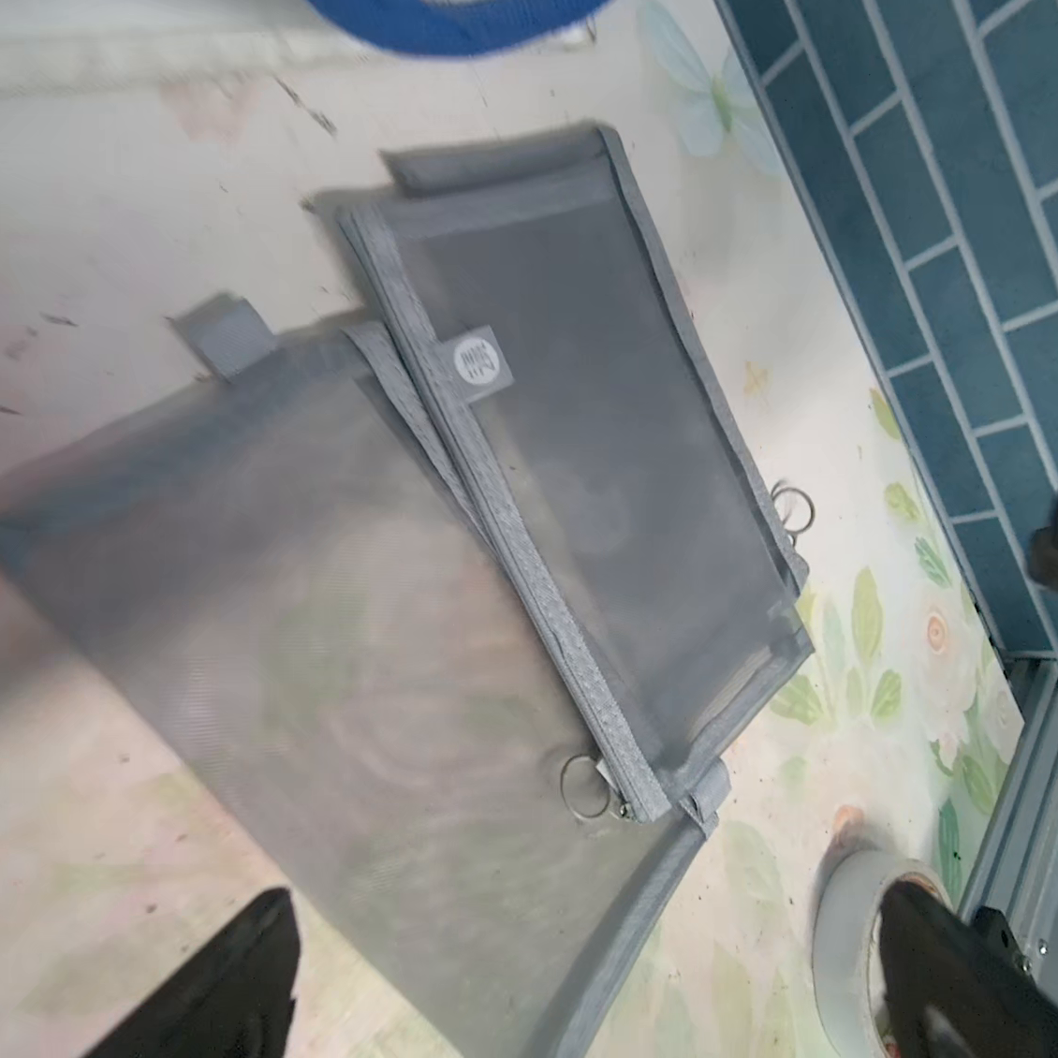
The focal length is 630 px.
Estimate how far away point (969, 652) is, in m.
0.44
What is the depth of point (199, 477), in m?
0.18
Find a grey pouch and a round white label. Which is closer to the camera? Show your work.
Grey pouch: at (611, 486), depth: about 26.0 cm
Round white label: at (474, 353), depth: about 23.0 cm
Compare the depths: 23.0 < 26.0
Closer: round white label
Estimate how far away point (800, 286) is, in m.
0.38
